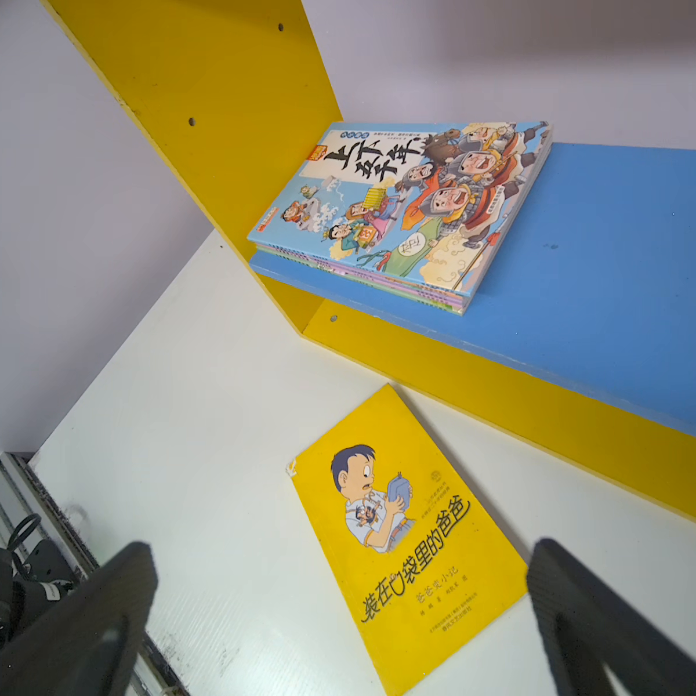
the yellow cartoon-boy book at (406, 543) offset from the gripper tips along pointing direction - 17.8 cm.
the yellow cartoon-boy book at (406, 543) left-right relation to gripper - Right.
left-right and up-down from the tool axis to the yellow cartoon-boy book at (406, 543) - 6.2 cm to the right, 22.1 cm down.
